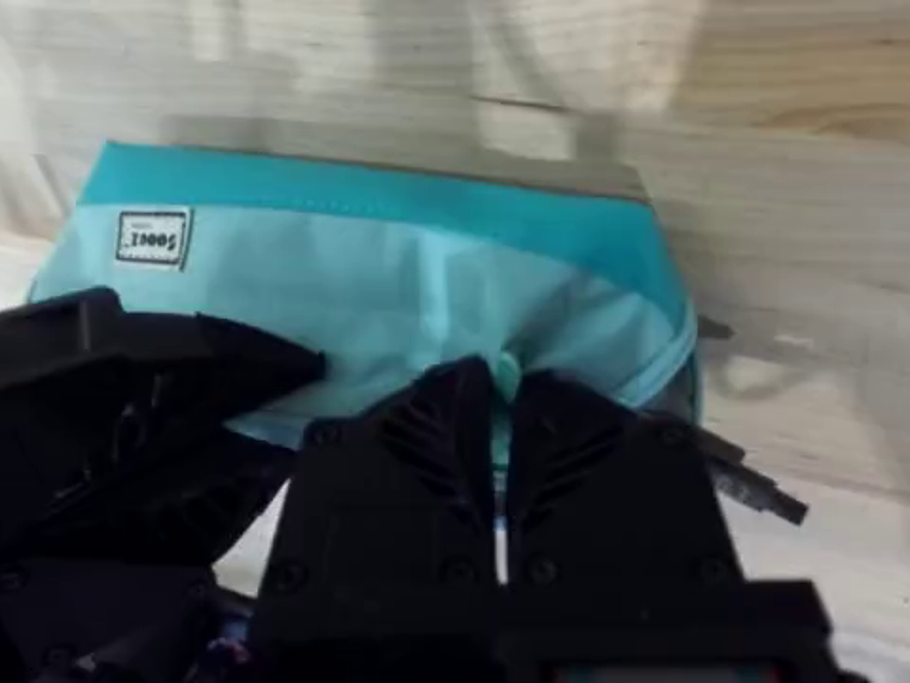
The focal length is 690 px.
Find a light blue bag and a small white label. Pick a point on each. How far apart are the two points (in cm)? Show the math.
Light blue bag: pixel (402, 268), depth ≈ 21.2 cm
Small white label: pixel (154, 230), depth ≈ 21.4 cm
Offset across the image ≈ 7.8 cm
Depth offset = 21.4 - 21.2 = 0.2 cm
Straight-line distance = √(offset across the image² + depth offset²) = √(7.8² + 0.2²) = 7.8 cm
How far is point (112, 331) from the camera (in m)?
0.161
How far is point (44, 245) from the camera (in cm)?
32.8
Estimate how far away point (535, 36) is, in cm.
19.9
